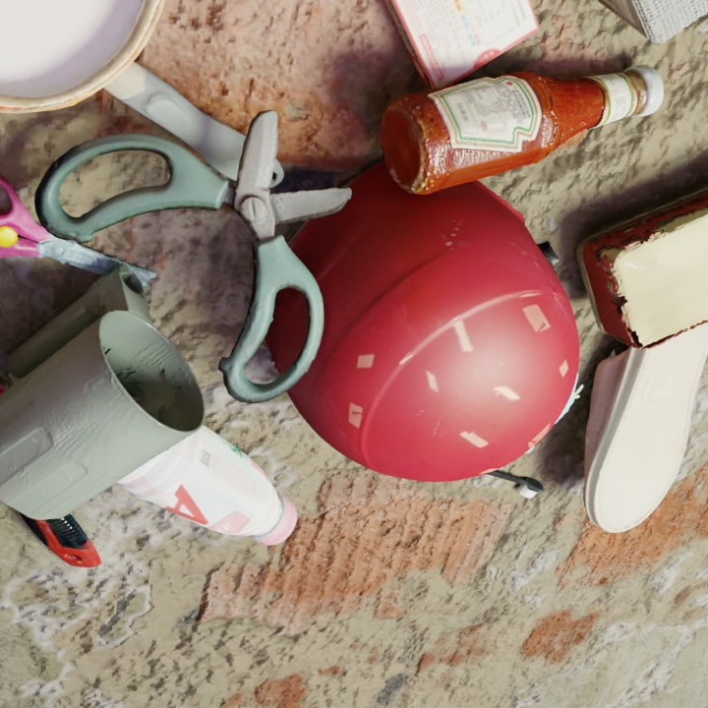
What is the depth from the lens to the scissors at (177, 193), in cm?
50.7
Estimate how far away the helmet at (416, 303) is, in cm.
60.4
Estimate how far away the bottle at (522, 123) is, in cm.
57.6
